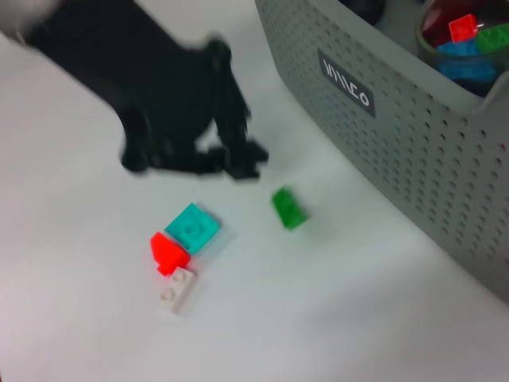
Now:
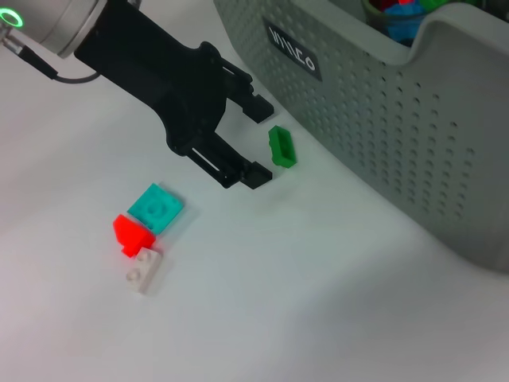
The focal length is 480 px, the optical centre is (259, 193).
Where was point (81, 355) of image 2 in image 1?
[111, 370]
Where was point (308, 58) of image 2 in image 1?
[362, 93]
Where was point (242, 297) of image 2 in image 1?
[276, 325]
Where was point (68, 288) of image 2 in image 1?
[102, 301]
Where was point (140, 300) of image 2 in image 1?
[172, 319]
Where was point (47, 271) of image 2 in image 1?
[81, 283]
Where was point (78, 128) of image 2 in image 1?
[119, 142]
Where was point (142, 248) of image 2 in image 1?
[177, 268]
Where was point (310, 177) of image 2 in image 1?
[350, 208]
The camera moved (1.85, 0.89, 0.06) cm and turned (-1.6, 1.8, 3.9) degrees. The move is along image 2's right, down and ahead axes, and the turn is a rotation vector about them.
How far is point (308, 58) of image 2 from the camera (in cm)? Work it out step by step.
Same point in image 1: (362, 93)
Lens distortion: small
Corrected for the turn = (362, 93) rotated by (1.6, -1.8, -3.9) degrees = (339, 73)
Parallax in x = 339 - 308 = 31 px
Pixels from centre = 339 - 259 = 80 px
Depth = (focal length · move right - pixels from centre · move ahead) / parallax = (480 · 1.85 - 80 · 0.06) / 31 = (888 - 4.8) / 31 = 883.2 / 31 = 28.5 cm
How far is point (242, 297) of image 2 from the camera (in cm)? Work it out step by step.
Same point in image 1: (276, 325)
Lens distortion: small
Corrected for the turn = (276, 325) rotated by (1.6, -1.8, -3.9) degrees = (269, 310)
Parallax in x = 269 - 242 = 27 px
Pixels from centre = 269 - 259 = 10 px
Depth = (focal length · move right - pixels from centre · move ahead) / parallax = (480 · 1.85 - 10 · 0.06) / 27 = (888 - 0.6) / 27 = 887.4 / 27 = 32.9 cm
